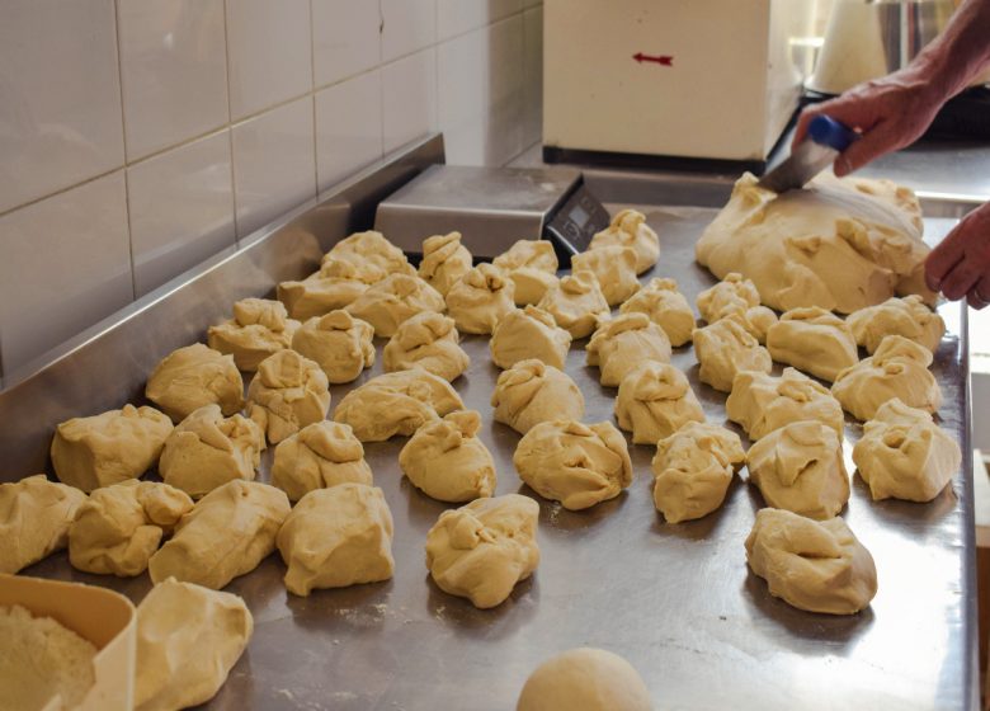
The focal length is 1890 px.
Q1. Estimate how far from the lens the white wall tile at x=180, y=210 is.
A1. The white wall tile at x=180, y=210 sits about 69.9in away.

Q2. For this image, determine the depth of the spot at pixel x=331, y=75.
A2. 80.9in from the camera.

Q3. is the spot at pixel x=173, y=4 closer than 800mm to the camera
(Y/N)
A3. N.

